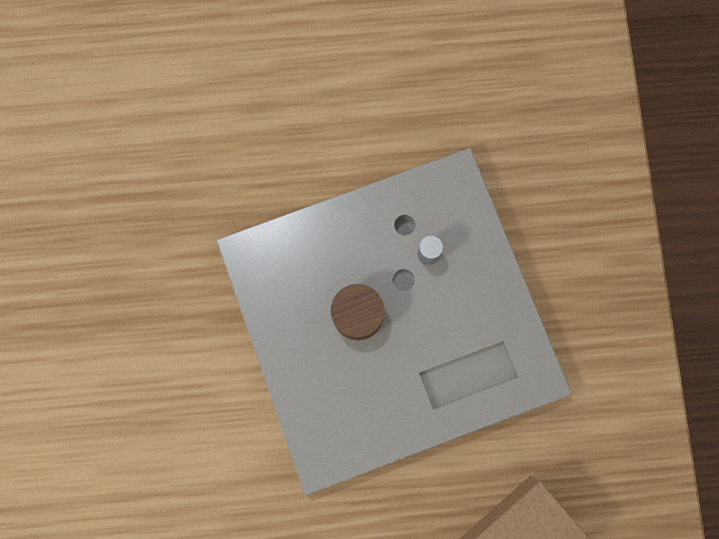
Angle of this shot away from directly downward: 10°
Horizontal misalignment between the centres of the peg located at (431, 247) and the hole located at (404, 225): 0.023 metres
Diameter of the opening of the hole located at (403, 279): 0.013 metres
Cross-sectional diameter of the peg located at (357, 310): 0.030 metres
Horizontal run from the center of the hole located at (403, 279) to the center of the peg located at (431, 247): 0.022 metres
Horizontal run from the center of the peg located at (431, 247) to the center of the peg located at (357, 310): 0.056 metres
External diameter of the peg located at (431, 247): 0.013 metres
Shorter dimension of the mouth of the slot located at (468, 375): 0.023 metres
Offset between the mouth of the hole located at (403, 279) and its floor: 0.005 metres
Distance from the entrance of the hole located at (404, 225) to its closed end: 0.010 metres
